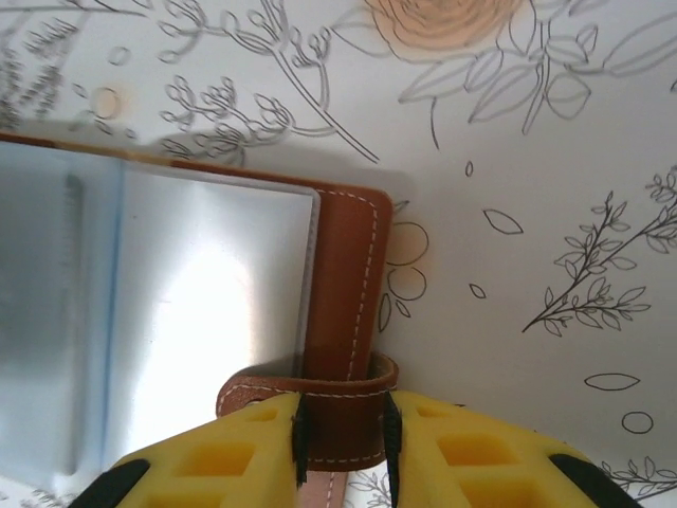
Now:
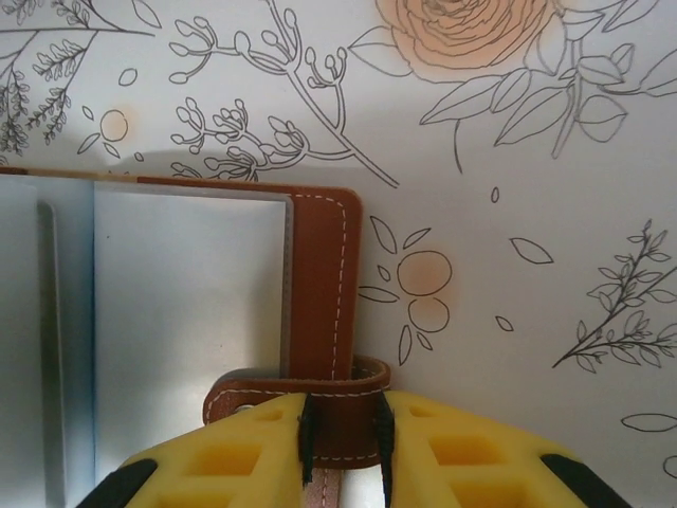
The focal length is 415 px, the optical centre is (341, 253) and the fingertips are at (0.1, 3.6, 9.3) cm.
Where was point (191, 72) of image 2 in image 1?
[181, 51]
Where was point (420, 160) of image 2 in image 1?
[399, 136]
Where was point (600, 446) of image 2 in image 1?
[565, 405]
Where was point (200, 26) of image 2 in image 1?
[189, 7]
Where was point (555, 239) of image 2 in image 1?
[525, 210]
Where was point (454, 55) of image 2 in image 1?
[431, 37]
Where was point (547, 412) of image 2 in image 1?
[517, 374]
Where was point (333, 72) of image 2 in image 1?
[317, 52]
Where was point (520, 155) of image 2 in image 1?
[493, 131]
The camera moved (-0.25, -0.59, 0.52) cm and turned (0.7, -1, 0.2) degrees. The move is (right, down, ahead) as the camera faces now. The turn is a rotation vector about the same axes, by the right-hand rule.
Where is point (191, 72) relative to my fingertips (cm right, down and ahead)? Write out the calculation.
Match in image 1: (181, 51)
Lens distortion: small
Without the rotation = (181, 51) rotated by (-0.7, 1, -0.2) degrees = (189, 59)
Parallax in y = 59 − 72 = -13 px
Pixels from centre = 59 − 253 = -194 px
Depth = (focal length × move down − pixels from centre × move ahead) / parallax = (415 × (-0.59) − (-194) × 0.52) / (-13) = (-244.85 − (-100.88)) / (-13) = -143.97 / (-13) = 11.1 cm
Right of the camera = (x − centre x) × depth / focal length = (191 − 341) × 11.1 / 415 = -4.0 cm
Down from the camera = (y − centre y) × depth / focal length = (72 − 253) × 11.1 / 415 = -4.8 cm
Offset = (right, down, depth) − fingertips = (-4.0, -4.8, 11.1) − (0.1, 3.6, 9.3) = (-4.1, -8.4, 1.8) cm
If I closed now, would that point be between the fingertips? no
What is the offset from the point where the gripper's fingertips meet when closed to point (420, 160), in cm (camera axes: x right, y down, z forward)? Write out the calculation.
Match in image 1: (399, 136)
Lens distortion: small
Without the rotation = (399, 136) rotated by (-0.7, 1, -0.2) degrees = (406, 141)
Parallax in y = 141 − 160 = -19 px
Pixels from centre = 141 − 253 = -112 px
Depth = (focal length × move down − pixels from centre × move ahead) / parallax = (415 × (-0.59) − (-112) × 0.52) / (-19) = (-244.85 − (-58.24)) / (-19) = -186.61 / (-19) = 9.8 cm
Right of the camera = (x − centre x) × depth / focal length = (420 − 341) × 9.8 / 415 = 1.9 cm
Down from the camera = (y − centre y) × depth / focal length = (160 − 253) × 9.8 / 415 = -2.2 cm
Offset = (right, down, depth) − fingertips = (1.9, -2.2, 9.8) − (0.1, 3.6, 9.3) = (1.8, -5.8, 0.5) cm
If I closed now, would that point be between the fingertips? no
